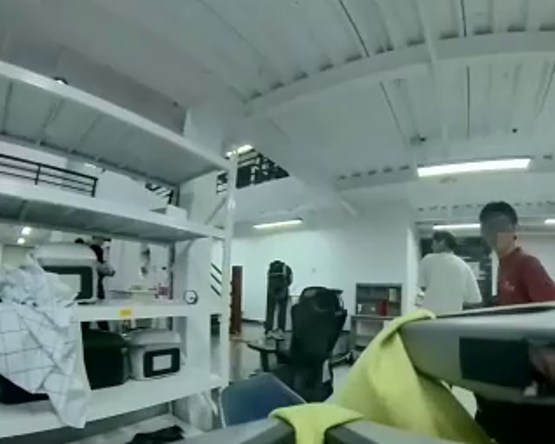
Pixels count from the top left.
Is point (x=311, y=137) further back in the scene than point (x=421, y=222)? no
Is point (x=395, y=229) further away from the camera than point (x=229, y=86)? yes
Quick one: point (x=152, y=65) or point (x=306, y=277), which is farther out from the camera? point (x=306, y=277)
